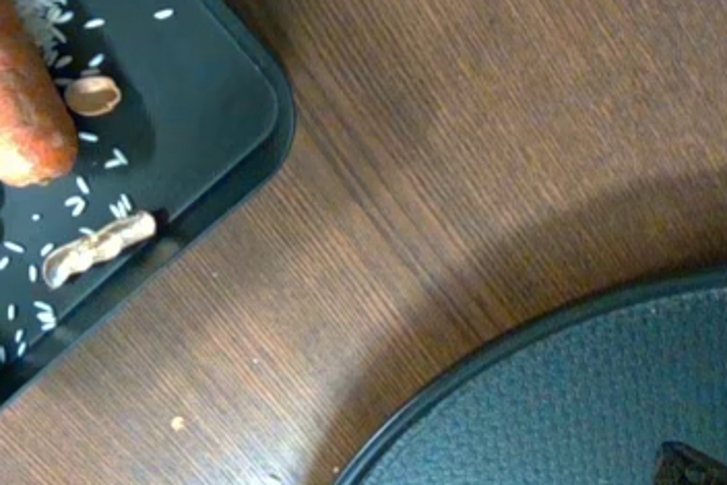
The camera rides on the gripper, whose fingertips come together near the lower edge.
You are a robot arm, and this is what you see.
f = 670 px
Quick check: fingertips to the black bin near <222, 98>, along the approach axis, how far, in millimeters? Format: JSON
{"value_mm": 166}
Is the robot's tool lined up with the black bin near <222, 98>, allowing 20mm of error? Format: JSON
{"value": false}
